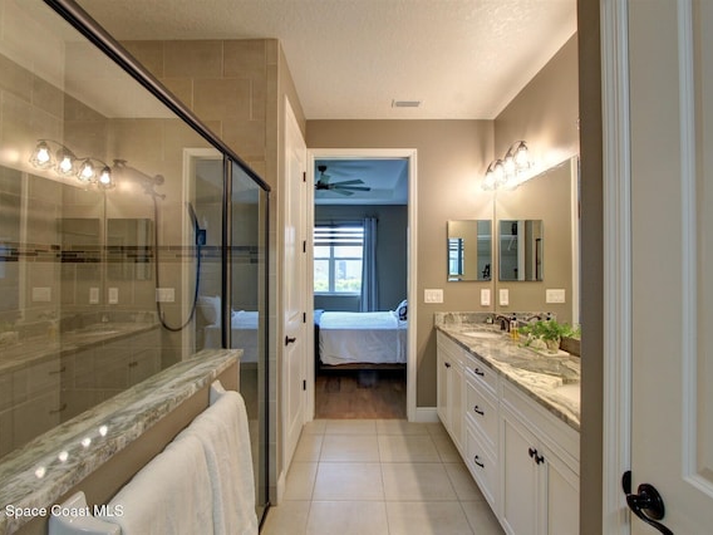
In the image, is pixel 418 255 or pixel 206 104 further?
pixel 418 255

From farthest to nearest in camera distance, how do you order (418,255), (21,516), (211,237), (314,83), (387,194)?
(387,194)
(418,255)
(314,83)
(211,237)
(21,516)

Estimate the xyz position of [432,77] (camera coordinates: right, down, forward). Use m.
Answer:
(0.55, -1.37, 2.23)

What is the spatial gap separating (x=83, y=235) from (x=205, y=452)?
1.61m

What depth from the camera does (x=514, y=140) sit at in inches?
99.3

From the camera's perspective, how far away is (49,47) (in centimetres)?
164

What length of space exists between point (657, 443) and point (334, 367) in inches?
144

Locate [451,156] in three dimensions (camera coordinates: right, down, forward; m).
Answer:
(0.88, -1.03, 2.87)

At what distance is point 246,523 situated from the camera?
3.48 feet

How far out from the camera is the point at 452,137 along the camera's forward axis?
287 cm

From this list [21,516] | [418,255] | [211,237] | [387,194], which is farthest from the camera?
[387,194]

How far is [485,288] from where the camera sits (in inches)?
112

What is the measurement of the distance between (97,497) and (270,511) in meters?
1.49

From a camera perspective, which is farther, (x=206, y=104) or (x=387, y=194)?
(x=387, y=194)

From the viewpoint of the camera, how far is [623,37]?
2.45 ft

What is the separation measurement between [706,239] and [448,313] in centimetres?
229

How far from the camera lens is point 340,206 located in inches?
268

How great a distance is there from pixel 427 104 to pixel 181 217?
6.87ft

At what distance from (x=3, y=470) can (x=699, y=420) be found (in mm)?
1300

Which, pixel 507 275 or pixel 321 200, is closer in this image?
pixel 507 275

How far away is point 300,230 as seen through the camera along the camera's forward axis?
2590 mm

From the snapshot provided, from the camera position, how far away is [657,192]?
67 centimetres

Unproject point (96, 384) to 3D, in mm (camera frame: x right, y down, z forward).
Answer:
(-1274, 573, 1519)
